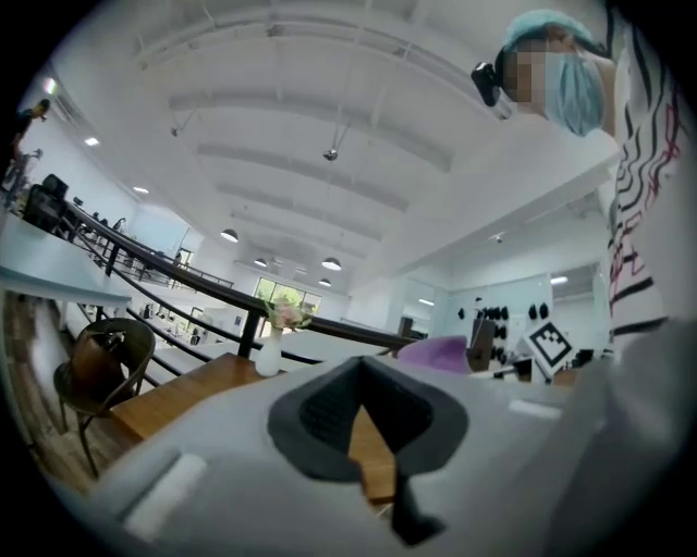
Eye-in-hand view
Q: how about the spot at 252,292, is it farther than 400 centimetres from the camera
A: Yes
